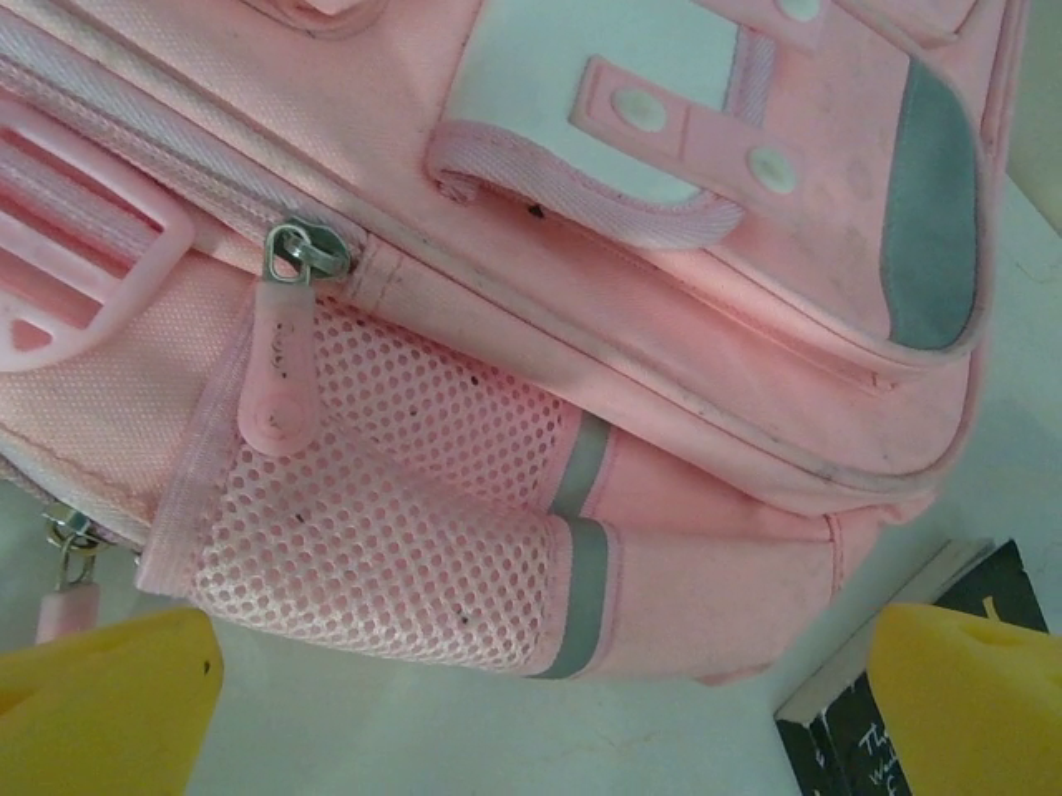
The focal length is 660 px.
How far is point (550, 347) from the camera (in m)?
0.137
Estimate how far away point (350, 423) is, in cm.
12.7
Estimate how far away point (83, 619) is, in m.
0.126
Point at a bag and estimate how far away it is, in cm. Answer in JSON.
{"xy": [584, 365], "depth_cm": 14.1}
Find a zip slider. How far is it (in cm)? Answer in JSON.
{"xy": [277, 418], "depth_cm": 11.6}
